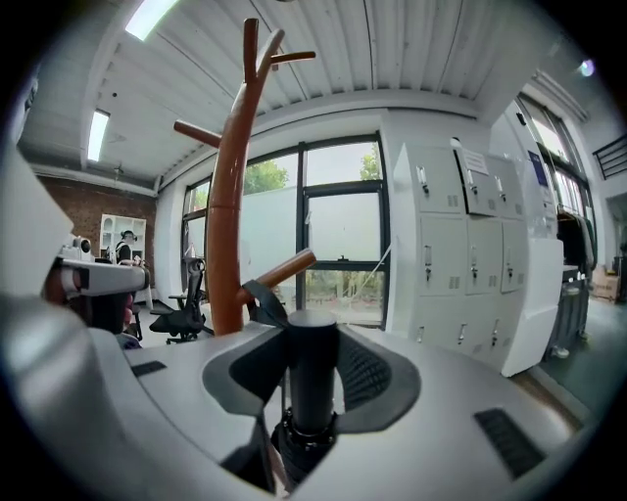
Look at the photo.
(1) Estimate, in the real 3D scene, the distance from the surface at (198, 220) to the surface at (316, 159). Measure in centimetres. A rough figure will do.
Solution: 233
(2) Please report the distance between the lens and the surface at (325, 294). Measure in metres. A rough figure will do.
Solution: 1.64
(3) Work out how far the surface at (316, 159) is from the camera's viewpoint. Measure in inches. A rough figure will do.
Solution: 65
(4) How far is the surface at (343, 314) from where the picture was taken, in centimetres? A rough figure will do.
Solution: 159
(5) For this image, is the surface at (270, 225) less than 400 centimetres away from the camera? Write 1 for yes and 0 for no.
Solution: 1
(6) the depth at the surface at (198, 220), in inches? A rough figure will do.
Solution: 90
